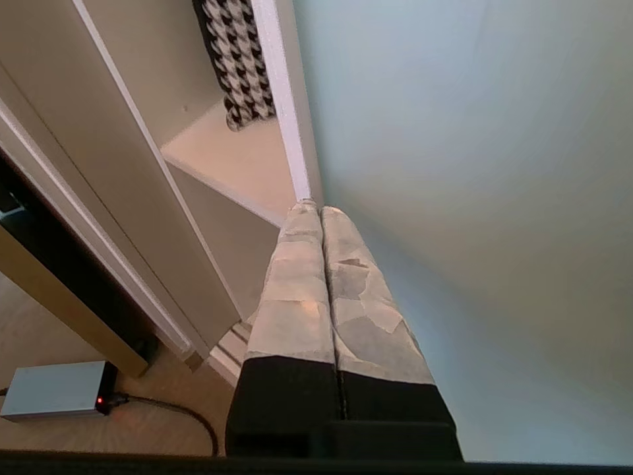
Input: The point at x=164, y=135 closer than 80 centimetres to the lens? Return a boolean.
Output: True
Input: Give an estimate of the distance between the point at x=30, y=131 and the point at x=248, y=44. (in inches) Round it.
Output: Roughly 10 inches in a straight line.
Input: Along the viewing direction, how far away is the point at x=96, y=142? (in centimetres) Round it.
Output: 51 centimetres or so.
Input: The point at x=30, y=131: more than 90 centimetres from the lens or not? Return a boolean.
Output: False
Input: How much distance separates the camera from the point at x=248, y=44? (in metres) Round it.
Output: 0.45 metres or so.
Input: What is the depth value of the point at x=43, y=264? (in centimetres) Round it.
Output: I'd say 65 centimetres.
